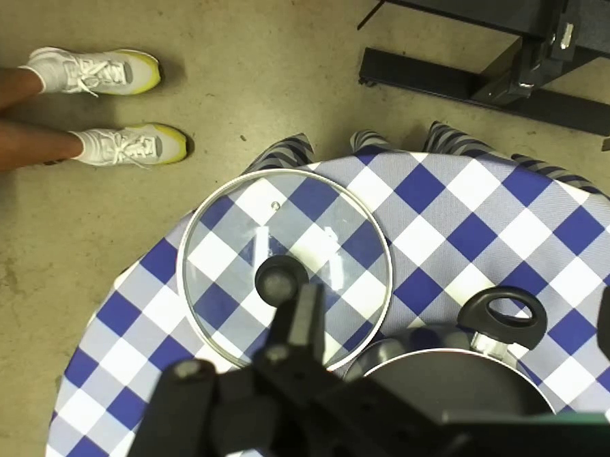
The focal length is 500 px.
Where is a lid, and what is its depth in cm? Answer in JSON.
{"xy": [281, 232], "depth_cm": 58.2}
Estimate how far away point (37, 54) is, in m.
1.08
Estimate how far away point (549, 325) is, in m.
0.58
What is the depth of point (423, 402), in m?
0.52
